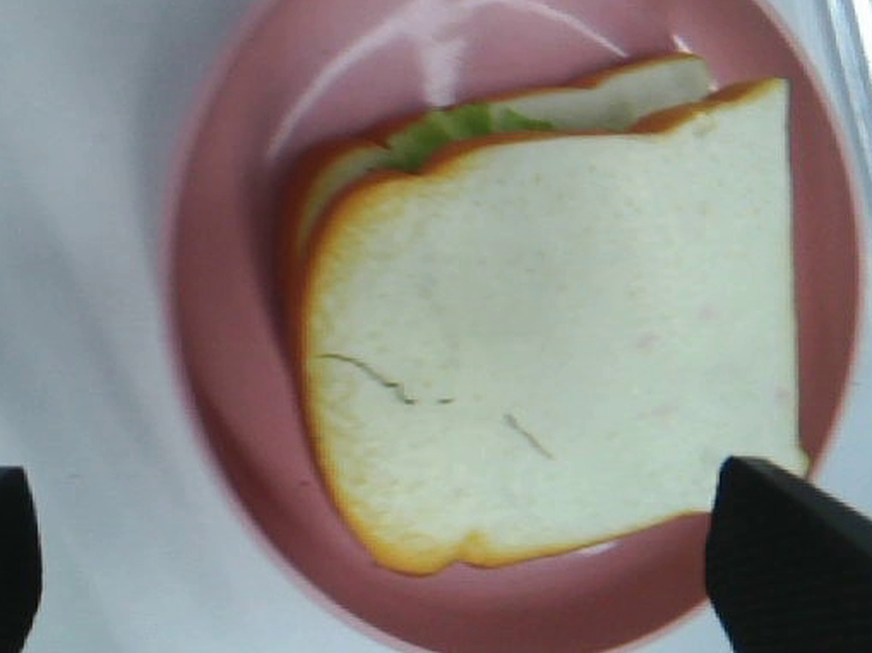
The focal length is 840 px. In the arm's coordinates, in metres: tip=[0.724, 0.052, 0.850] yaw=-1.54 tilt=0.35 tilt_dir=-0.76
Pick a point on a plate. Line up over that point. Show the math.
Plate: at (398, 21)
Going straight down, the gripper lands at: (259, 366)
Offset right in the image ≈ 0.038 m
Offset up in the image ≈ 0.095 m
Image right, in the arm's axes = (cos(yaw), sin(yaw)) = (cos(-1.54), sin(-1.54)) = (0.031, -1.000)
Image up, in the arm's axes = (-sin(yaw), cos(yaw)) = (1.000, 0.031)
Move = offset right × image right + offset up × image up = 0.038 × (0.031, -1.000) + 0.095 × (1.000, 0.031) = (0.096, -0.035) m
Target = tip + move = (0.724, 0.052) + (0.096, -0.035) = (0.820, 0.017) m
Distance to move = √(0.096² + (-0.035)²) = 0.102 m
Already lined up (within 0.02 m)? 0.102 ≥ 0.02, so no
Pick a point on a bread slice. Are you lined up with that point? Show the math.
Bread slice: at (545, 321)
Going straight down, the gripper lands at: (259, 366)
Offset right in the image ≈ 0.068 m
Offset up in the image ≈ 0.016 m
Image right, in the arm's axes = (cos(yaw), sin(yaw)) = (cos(-1.54), sin(-1.54)) = (0.031, -1.000)
Image up, in the arm's axes = (-sin(yaw), cos(yaw)) = (1.000, 0.031)
Move = offset right × image right + offset up × image up = 0.068 × (0.031, -1.000) + 0.016 × (1.000, 0.031) = (0.018, -0.068) m
Target = tip + move = (0.724, 0.052) + (0.018, -0.068) = (0.742, -0.016) m
Distance to move = √(0.018² + (-0.068)²) = 0.070 m
Lined up (within 0.02 m)? 0.070 ≥ 0.02, so no
